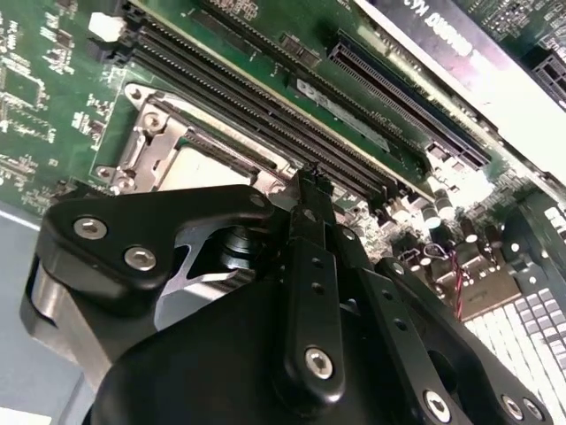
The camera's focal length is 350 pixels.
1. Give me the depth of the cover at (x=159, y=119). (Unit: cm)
15.8
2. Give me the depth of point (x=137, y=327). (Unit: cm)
7.0
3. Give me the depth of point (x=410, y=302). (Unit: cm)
10.6
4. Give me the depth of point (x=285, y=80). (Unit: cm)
12.9
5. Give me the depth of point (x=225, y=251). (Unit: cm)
11.1
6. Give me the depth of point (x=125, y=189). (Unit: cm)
18.9
